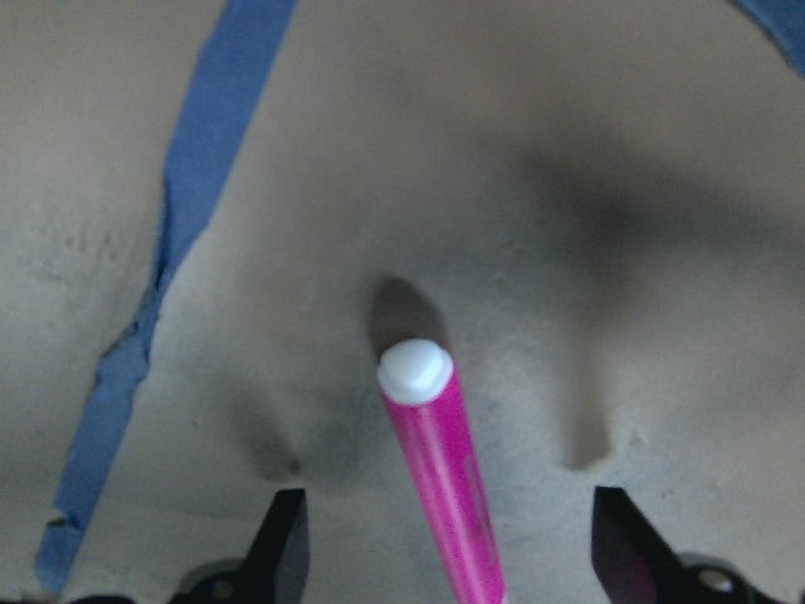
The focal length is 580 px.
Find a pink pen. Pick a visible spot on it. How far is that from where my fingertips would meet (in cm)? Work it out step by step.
Where the fingertips would meet: at (449, 517), depth ~ 16.0 cm
Pink pen: at (444, 490), depth ~ 12.9 cm
Ahead = object depth - fingertip depth = 12.9 - 16.0 = -3.1 cm
Right of the fingertips ~ -0.3 cm
Down from the fingertips ~ -1.8 cm
Straight-line distance = sqrt(ahead**2 + right**2 + down**2) = sqrt((-3.1)**2 + (-0.3)**2 + (-1.8)**2) = 3.6 cm
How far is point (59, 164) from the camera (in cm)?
9.3
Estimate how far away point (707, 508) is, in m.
0.156
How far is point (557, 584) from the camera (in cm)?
17.9
